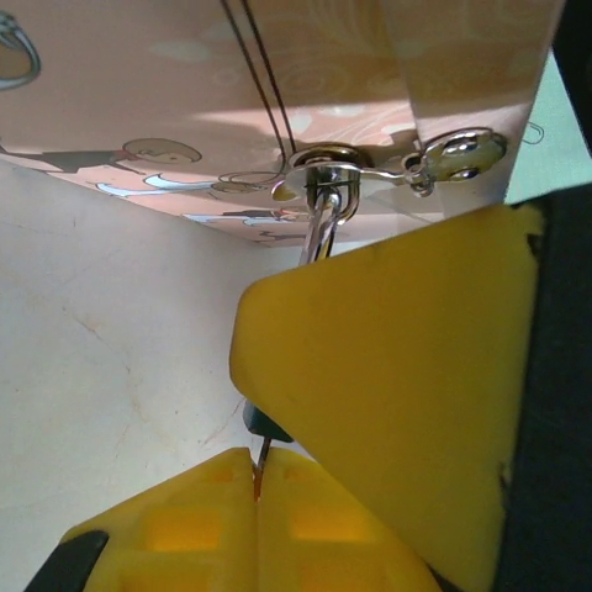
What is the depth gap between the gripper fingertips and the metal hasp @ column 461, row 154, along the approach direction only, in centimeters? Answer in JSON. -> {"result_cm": 1.6}
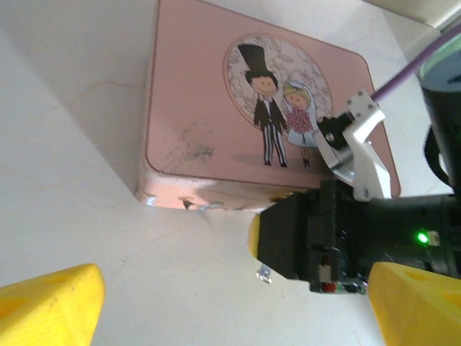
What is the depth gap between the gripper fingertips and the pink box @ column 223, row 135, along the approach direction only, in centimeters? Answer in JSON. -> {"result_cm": 14.0}
